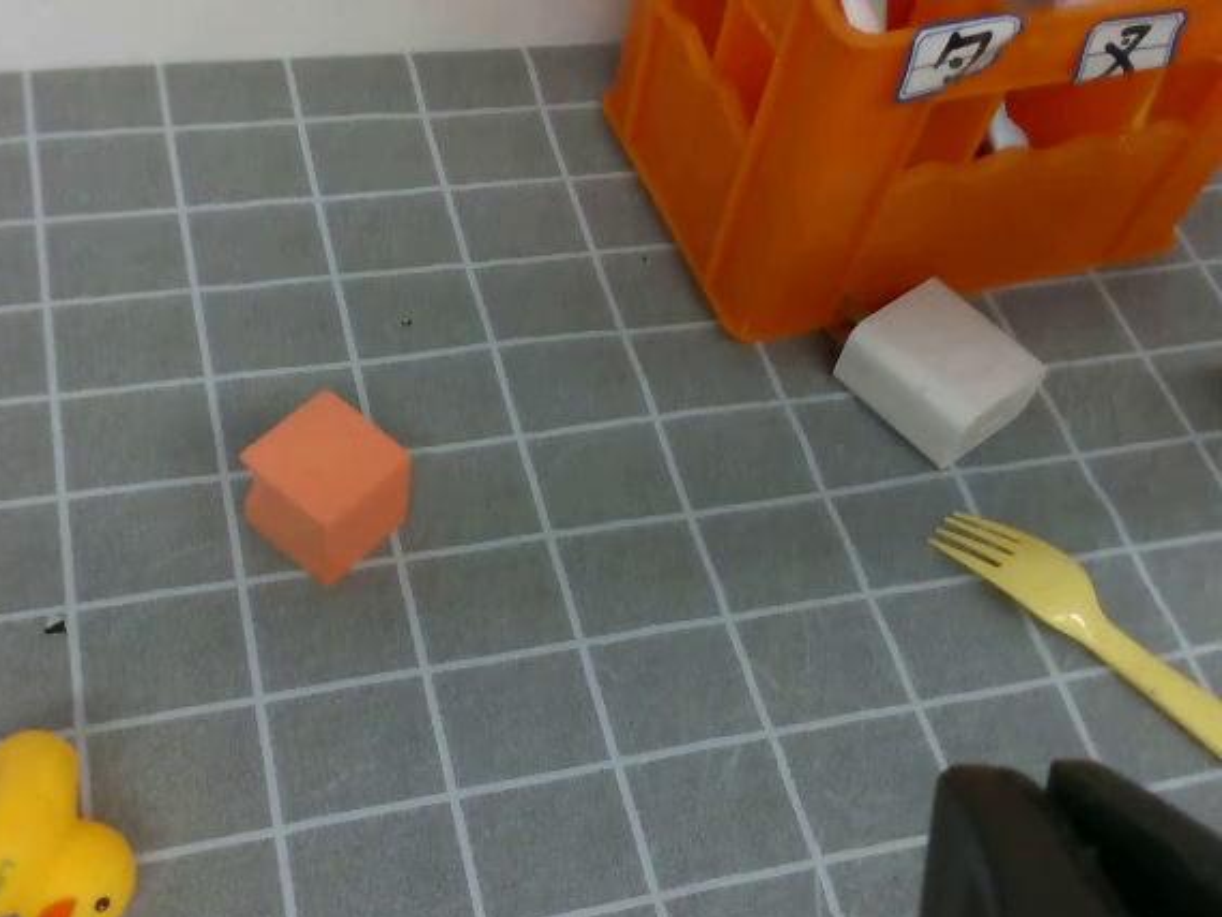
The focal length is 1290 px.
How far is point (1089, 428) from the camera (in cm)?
48.8
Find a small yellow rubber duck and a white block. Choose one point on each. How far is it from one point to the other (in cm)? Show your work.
Small yellow rubber duck: at (33, 840), depth ≈ 31.3 cm
White block: at (941, 370), depth ≈ 44.6 cm
Offset in the image plane ≈ 29.0 cm
Depth offset = 44.6 - 31.3 = 13.3 cm
Straight-line distance = sqrt(offset in the image plane^2 + depth offset^2) = sqrt(29.0^2 + 13.3^2) = 31.9 cm
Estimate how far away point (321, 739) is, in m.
0.376
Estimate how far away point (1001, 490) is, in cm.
46.6
